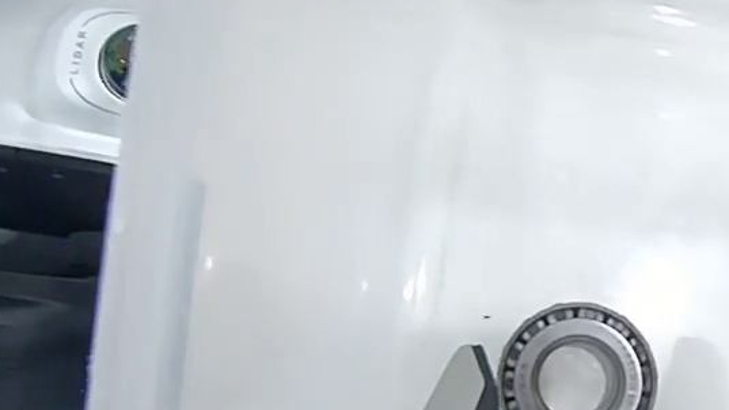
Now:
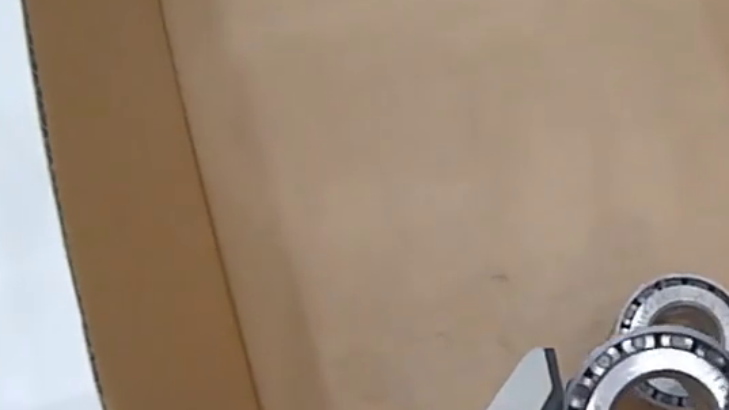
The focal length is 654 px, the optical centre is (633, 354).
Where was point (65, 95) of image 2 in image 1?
out of view
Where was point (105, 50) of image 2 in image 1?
out of view
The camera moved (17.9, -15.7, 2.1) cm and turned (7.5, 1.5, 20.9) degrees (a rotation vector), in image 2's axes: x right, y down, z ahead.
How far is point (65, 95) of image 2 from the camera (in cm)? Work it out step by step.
Match in image 1: out of view, so can't triangulate
Estimated depth ≈ 13.3 cm
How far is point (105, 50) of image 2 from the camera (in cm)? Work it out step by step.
Match in image 1: out of view, so can't triangulate
Estimated depth ≈ 15.3 cm
